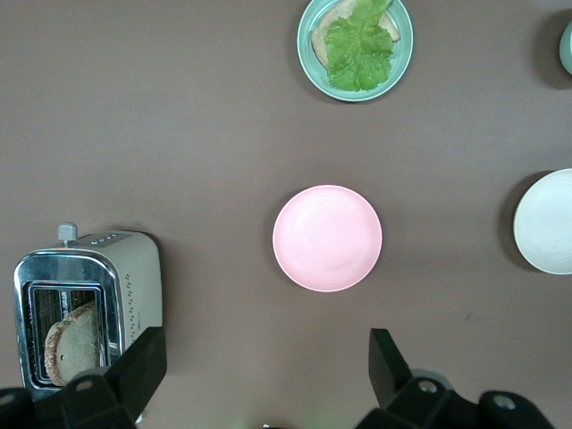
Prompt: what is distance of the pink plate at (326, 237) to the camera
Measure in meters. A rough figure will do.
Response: About 0.65 meters.

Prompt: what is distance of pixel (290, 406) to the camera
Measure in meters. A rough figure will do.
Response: About 0.70 meters.

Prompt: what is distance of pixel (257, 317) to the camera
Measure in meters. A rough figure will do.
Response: About 0.67 meters.

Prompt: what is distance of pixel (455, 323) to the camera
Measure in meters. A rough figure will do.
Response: About 0.68 meters.

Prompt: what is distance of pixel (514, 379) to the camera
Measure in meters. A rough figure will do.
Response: About 0.70 meters.

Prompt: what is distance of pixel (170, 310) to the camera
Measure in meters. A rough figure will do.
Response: About 0.67 meters.

